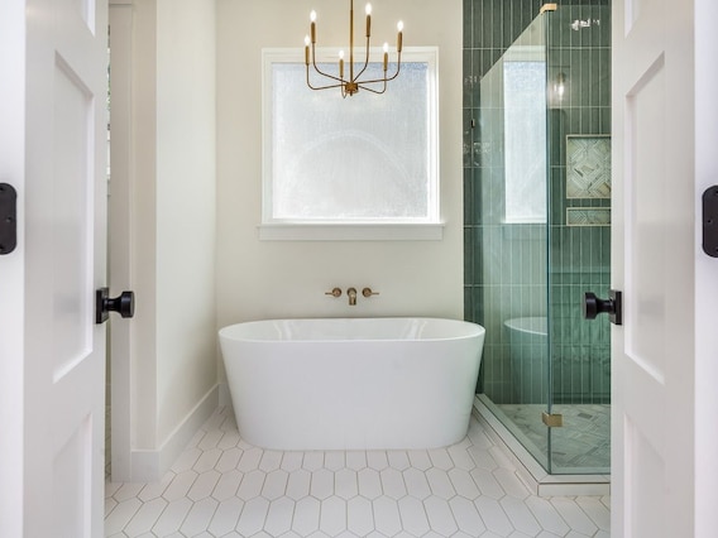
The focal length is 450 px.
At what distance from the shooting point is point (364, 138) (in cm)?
303

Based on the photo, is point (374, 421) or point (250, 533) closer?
point (250, 533)

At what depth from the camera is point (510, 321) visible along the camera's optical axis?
2475mm

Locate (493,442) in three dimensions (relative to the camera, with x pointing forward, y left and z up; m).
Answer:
(2.35, -0.70, -0.91)

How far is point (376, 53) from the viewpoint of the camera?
9.59 feet

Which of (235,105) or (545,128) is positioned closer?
(545,128)

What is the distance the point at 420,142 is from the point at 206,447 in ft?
7.43

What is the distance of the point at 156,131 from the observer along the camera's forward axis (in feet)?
6.47

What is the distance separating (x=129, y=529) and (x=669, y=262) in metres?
1.83

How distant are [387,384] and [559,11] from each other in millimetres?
1894

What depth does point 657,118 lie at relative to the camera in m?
0.77

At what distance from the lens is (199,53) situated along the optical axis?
255 centimetres

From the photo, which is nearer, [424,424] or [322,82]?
[424,424]

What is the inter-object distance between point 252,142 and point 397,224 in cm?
110

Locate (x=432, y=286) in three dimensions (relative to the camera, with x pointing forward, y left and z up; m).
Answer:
(2.95, -0.49, -0.11)

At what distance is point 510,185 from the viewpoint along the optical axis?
2.45 metres

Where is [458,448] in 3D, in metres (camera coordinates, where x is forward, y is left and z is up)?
(2.28, -0.50, -0.92)

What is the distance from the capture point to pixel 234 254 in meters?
2.92

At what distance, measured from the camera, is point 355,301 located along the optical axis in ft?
9.37

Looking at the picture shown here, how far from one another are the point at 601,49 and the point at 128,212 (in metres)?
2.22

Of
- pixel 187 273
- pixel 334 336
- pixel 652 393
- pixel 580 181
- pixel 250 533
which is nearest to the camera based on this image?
pixel 652 393

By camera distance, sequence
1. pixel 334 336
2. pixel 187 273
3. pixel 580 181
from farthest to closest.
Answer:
pixel 334 336 > pixel 187 273 > pixel 580 181

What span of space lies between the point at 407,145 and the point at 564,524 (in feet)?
7.50
